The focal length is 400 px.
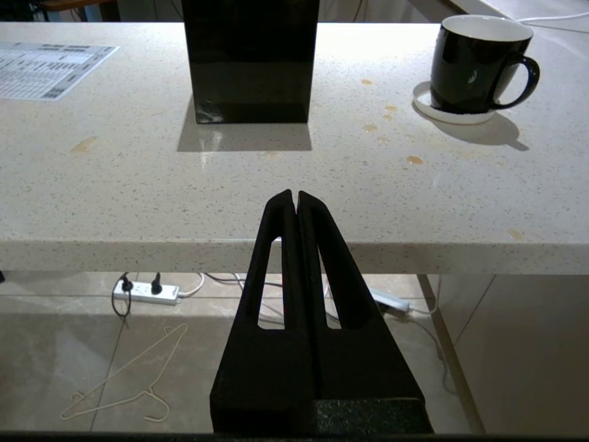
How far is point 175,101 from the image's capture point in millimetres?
515

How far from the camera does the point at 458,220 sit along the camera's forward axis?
1.202 feet

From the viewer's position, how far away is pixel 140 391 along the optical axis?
1.074m

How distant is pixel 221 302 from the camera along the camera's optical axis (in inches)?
51.11

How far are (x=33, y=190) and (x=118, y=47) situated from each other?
40.1cm

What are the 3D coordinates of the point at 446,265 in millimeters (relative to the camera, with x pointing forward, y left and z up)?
(360, -131, -39)

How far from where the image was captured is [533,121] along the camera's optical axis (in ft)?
1.694

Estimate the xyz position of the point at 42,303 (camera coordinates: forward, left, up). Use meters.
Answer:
(1.252, 0.835, -0.274)

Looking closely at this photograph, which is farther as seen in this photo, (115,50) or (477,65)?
(115,50)

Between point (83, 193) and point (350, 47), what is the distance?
20.29 inches

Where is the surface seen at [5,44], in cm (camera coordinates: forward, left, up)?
(65.4, 50.3, 30.7)

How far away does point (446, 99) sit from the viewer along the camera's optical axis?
1.600 feet

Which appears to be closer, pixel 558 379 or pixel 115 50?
pixel 115 50

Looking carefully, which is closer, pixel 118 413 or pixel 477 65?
pixel 477 65

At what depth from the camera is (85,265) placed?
1.095ft

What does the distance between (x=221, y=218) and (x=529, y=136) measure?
1.238 ft

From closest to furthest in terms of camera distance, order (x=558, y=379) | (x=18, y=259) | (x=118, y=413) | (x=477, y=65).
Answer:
(x=18, y=259) → (x=477, y=65) → (x=558, y=379) → (x=118, y=413)

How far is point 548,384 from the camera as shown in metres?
0.786

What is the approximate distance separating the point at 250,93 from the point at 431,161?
0.691 feet

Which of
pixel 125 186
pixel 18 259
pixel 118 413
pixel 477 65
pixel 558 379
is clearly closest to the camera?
pixel 18 259

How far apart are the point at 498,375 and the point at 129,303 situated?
1062mm

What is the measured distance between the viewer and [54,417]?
39.70 inches

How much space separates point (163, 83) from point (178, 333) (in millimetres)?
863
